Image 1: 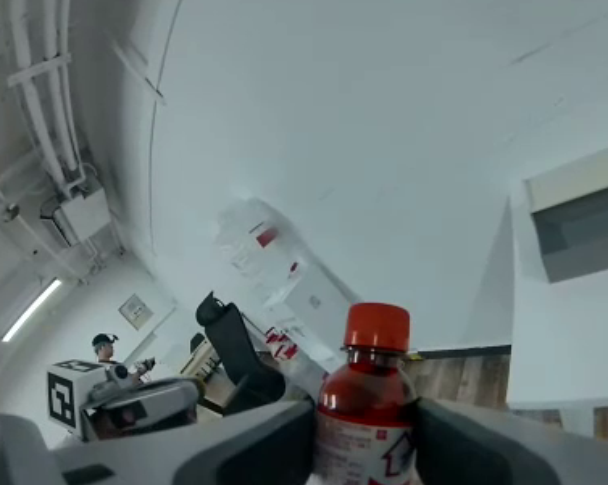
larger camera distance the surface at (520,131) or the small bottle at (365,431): surface at (520,131)
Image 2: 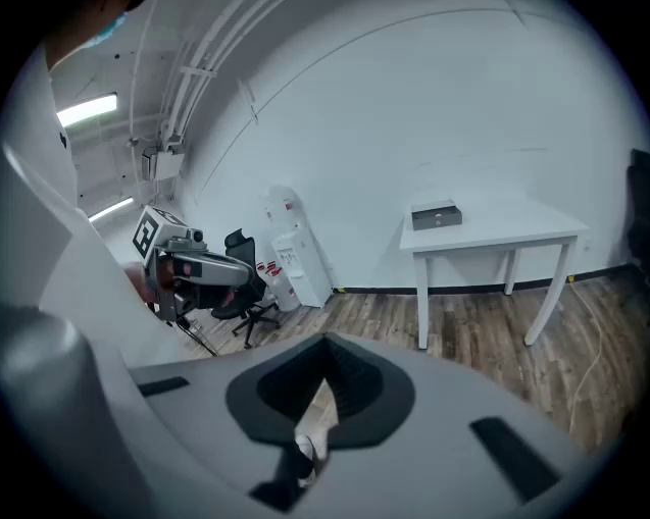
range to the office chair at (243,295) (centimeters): 144
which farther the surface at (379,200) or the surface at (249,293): surface at (249,293)
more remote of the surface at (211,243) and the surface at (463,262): surface at (211,243)
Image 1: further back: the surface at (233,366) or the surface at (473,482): surface at (233,366)
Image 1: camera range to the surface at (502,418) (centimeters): 5
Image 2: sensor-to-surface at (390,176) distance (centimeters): 91
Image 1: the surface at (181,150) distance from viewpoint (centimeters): 136
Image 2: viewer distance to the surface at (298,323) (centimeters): 144
